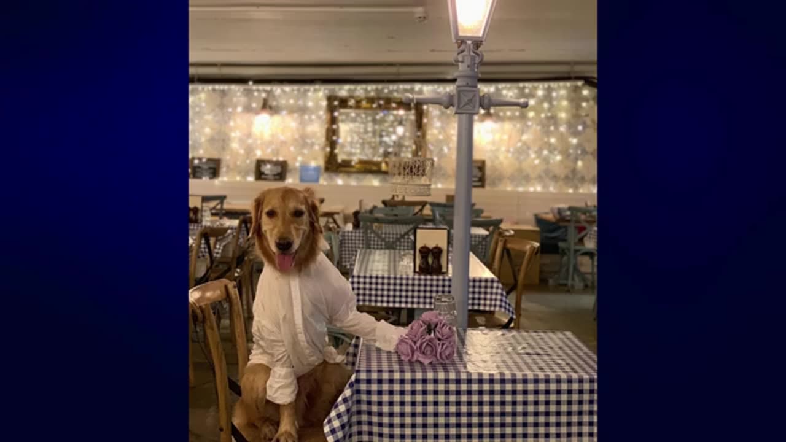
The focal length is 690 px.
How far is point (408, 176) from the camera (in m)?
3.07
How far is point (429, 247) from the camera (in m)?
3.44
